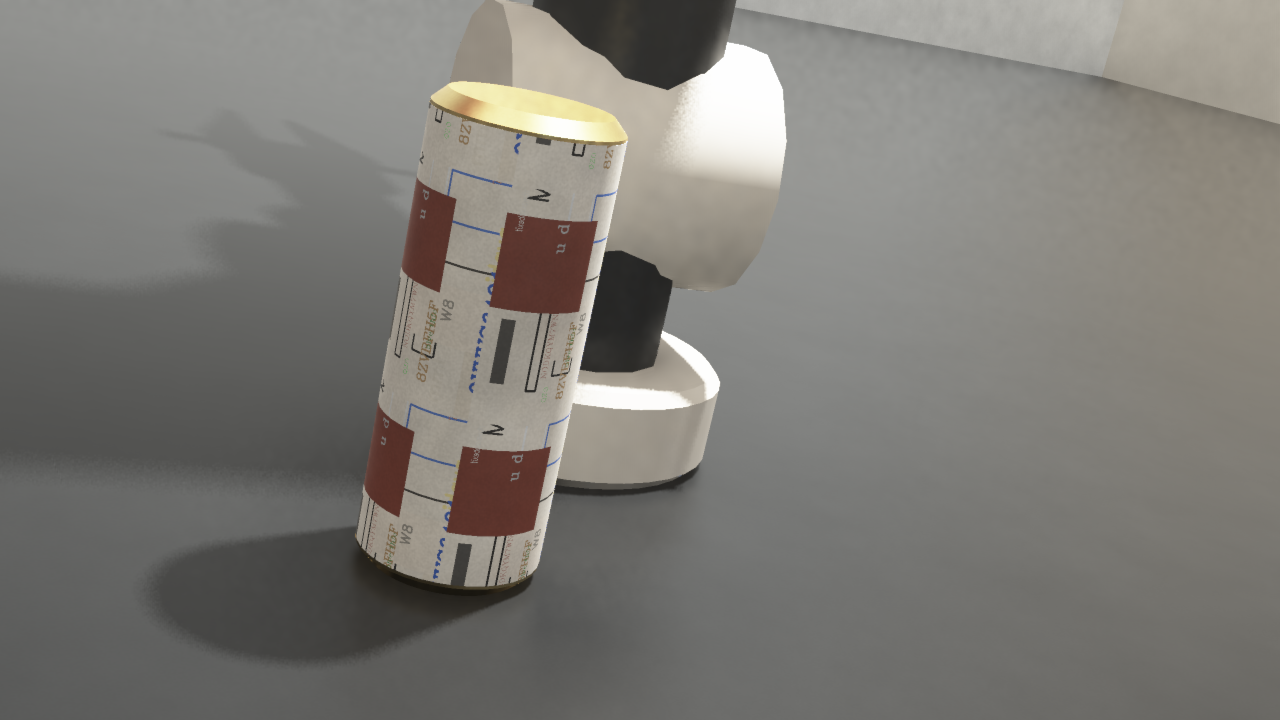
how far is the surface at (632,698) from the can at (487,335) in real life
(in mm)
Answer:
Around 100 mm.
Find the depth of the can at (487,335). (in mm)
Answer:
The camera is 391 mm from the can at (487,335).
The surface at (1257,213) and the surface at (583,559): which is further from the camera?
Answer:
Looks like the surface at (1257,213).
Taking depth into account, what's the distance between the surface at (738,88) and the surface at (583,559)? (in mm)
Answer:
Looks like 168 mm.
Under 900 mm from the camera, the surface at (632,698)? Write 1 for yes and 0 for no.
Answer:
1
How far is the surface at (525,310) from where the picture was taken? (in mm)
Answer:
The surface at (525,310) sits about 391 mm away.
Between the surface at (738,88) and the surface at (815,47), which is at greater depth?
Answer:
The surface at (815,47) sits farther back.
